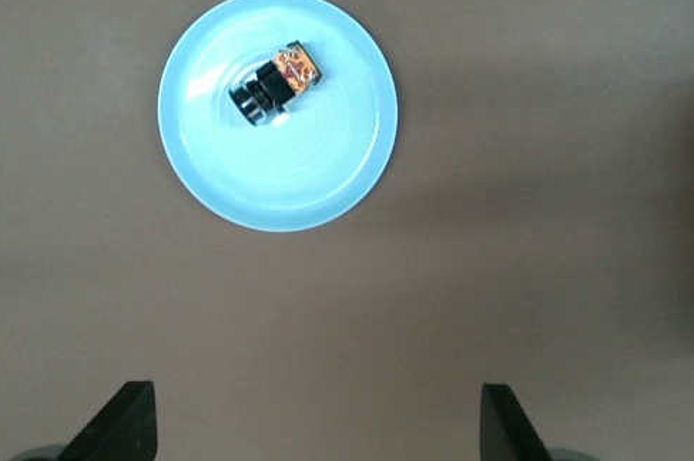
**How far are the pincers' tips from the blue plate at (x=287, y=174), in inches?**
11.9

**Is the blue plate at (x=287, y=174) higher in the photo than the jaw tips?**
yes

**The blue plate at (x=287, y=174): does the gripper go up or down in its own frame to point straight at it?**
up

